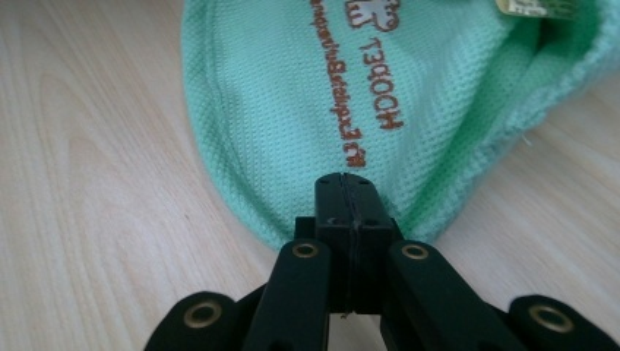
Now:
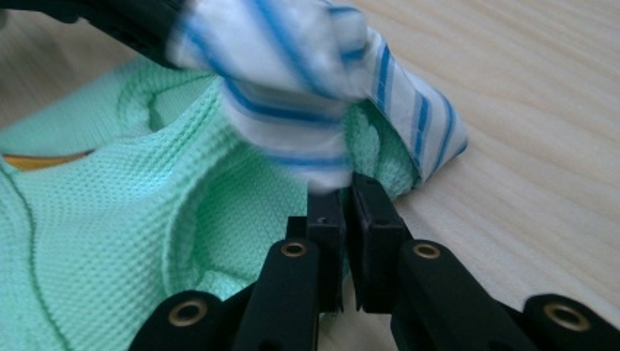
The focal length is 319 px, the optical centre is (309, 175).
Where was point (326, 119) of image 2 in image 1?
out of view
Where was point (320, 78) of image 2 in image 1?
out of view
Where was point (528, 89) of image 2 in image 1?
out of view
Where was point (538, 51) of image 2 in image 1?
out of view
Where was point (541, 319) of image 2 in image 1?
on the gripper
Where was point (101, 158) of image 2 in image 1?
out of view
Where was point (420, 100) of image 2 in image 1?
out of view
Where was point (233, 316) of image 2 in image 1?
on the gripper
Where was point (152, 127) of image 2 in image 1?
out of view
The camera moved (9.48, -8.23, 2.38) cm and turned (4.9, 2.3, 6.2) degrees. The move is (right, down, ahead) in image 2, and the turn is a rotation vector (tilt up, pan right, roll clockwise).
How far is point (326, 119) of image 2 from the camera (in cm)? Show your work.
Same point in image 1: out of view, so can't triangulate
Estimated depth ~ 9.0 cm
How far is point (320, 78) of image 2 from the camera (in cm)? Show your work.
Same point in image 1: out of view, so can't triangulate
Estimated depth ~ 7.5 cm
